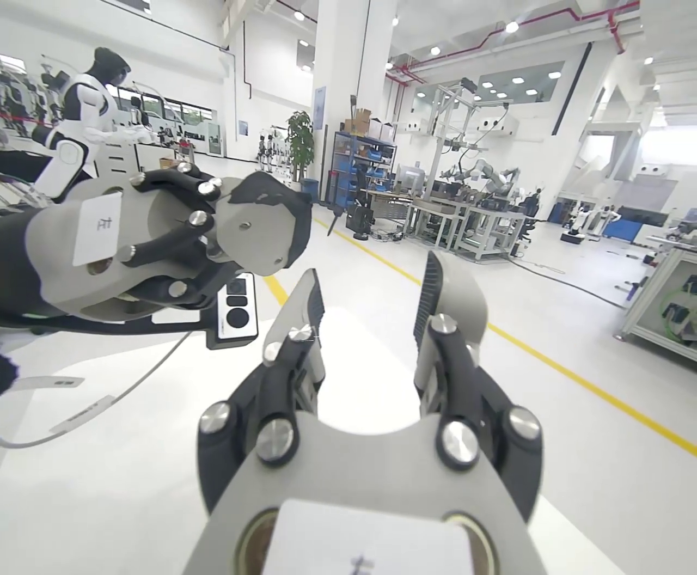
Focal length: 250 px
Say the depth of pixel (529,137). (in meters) Pixel (529,137) sits 6.92 m from the camera.
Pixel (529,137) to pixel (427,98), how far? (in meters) distance from pixel (529,137) to pixel (427,98) is roughly 3.27 m
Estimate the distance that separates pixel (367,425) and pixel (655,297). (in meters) The Euclidean distance from pixel (367,425) to pixel (655,297) measures 3.08 m.
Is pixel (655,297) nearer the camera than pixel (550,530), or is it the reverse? Of pixel (550,530) and pixel (655,297), the one nearer the lens is pixel (550,530).
